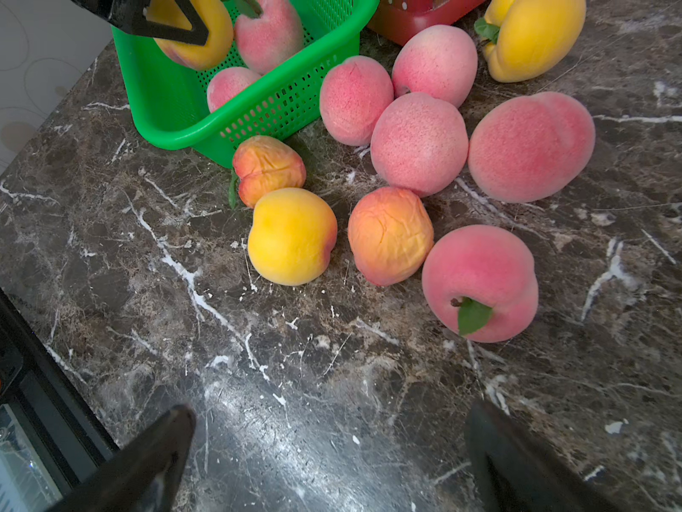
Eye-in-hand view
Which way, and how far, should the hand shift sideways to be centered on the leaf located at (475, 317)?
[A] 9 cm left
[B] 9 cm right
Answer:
B
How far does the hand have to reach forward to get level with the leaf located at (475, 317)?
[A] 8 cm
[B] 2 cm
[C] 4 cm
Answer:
A
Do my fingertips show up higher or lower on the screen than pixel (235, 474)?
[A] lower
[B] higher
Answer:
B
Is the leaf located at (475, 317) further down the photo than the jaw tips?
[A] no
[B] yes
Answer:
A
